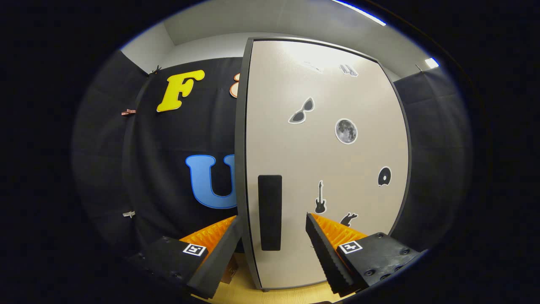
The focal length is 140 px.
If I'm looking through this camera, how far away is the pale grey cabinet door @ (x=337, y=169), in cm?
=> 19.9
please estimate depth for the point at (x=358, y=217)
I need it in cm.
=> 20.0
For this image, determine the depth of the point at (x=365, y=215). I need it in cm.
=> 20.0
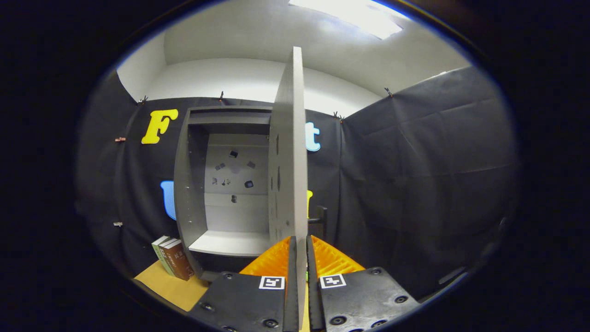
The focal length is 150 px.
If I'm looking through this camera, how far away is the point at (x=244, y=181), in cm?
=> 71.5
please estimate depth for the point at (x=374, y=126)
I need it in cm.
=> 103.6
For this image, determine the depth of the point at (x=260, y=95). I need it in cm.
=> 117.7
